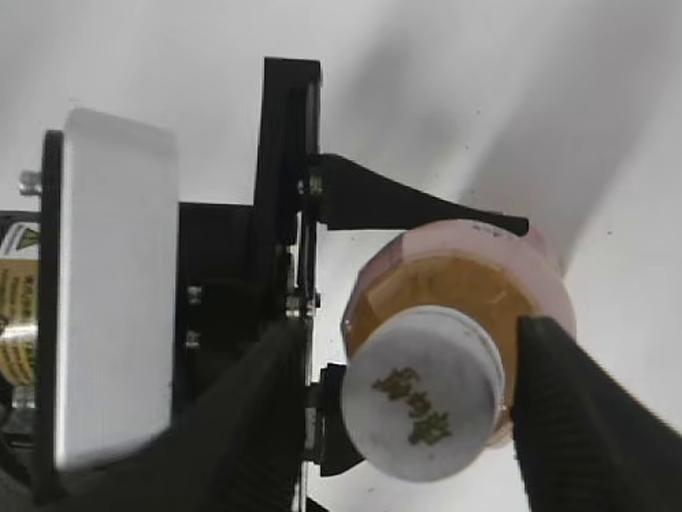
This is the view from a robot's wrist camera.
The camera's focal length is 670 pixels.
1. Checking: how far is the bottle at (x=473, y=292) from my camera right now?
16.6 centimetres.
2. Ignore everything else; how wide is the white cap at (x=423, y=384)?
2.9 centimetres.
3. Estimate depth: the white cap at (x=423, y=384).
12.6 centimetres.
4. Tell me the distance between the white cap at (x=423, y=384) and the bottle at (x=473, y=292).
4.3 centimetres.
